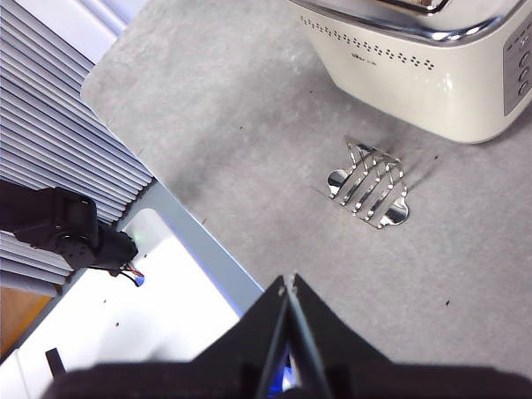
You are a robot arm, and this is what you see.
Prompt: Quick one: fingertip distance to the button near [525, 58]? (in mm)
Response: 336 millimetres.

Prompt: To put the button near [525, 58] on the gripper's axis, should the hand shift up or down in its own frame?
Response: Up.

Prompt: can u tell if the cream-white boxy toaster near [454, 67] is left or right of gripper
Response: Right.

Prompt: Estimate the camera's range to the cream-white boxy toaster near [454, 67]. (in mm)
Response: 322 millimetres.

